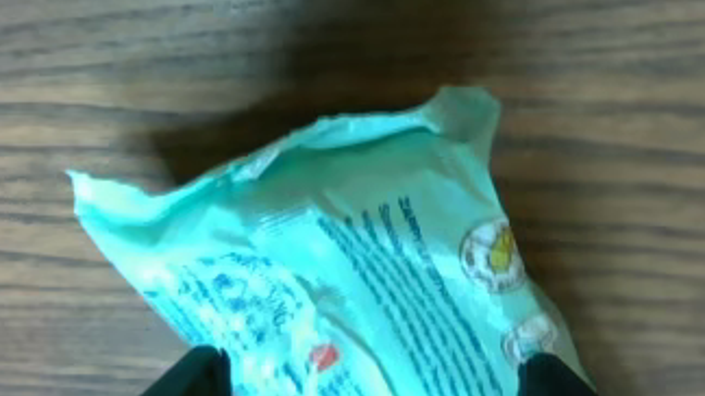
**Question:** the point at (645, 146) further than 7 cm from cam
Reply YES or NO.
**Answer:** YES

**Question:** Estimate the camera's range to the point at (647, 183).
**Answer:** 14.1 cm from the camera.

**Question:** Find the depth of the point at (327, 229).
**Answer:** Around 11.4 cm.

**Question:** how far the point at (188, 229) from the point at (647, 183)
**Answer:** About 9.0 cm.

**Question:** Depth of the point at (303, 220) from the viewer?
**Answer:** 11.4 cm from the camera.

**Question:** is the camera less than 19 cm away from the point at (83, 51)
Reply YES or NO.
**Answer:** YES

